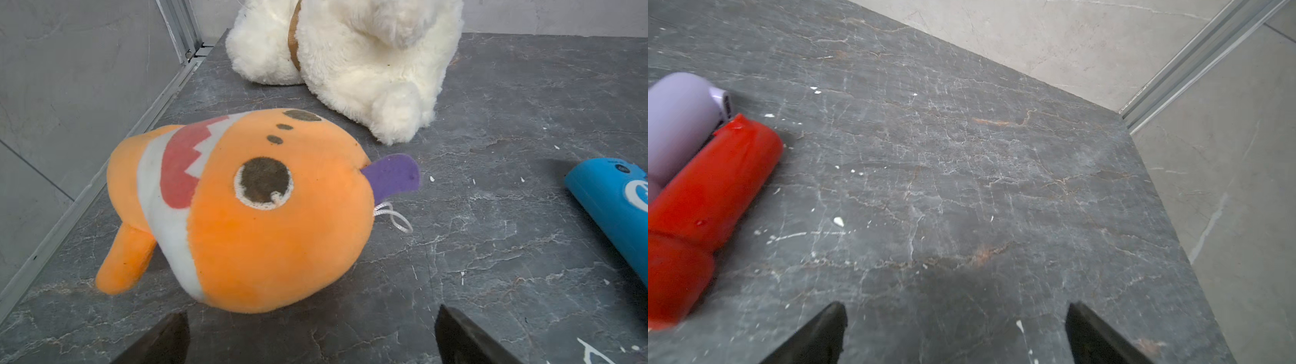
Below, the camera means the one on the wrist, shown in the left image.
TCP correction for the orange plush fish near (256, 217) - 0.8 inches to the left / 1.3 inches up
remaining end effector advance to the orange plush fish near (256, 217) - 0.7 inches
